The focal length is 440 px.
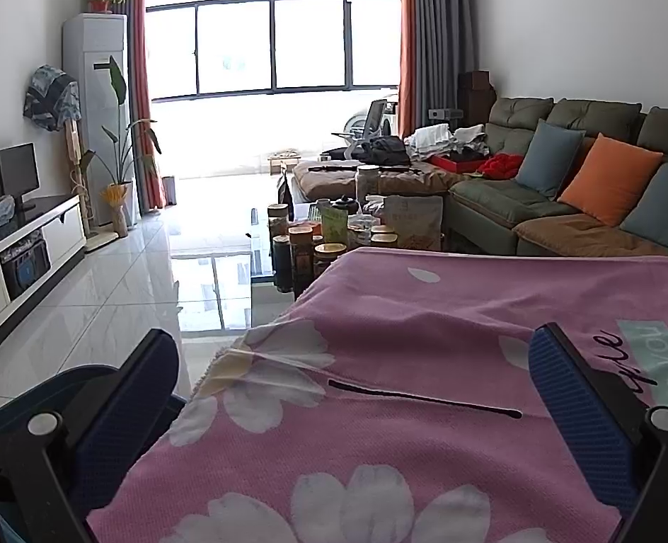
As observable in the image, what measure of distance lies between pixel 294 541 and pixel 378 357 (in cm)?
14.8

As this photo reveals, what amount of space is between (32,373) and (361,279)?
1579 mm

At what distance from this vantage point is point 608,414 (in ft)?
0.23

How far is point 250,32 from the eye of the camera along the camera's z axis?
4.08m

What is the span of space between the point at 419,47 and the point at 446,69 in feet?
0.99

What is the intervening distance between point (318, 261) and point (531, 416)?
0.91m

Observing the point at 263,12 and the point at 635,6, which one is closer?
the point at 635,6

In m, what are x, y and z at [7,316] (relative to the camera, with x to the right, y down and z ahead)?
(-1.475, 0.265, 1.563)

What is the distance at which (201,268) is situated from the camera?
2.40 meters

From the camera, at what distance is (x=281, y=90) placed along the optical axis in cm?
434.9

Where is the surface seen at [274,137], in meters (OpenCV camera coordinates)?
(-0.654, -1.426, 4.508)

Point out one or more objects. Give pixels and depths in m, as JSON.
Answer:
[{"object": "thin dark stick", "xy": [426, 395], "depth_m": 0.250}]

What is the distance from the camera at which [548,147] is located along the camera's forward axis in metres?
1.98

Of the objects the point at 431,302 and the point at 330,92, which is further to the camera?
the point at 330,92

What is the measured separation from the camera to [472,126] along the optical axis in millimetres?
3126

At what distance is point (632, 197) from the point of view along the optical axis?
55.88 inches

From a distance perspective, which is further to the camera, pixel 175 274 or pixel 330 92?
pixel 330 92

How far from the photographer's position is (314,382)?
0.26 meters
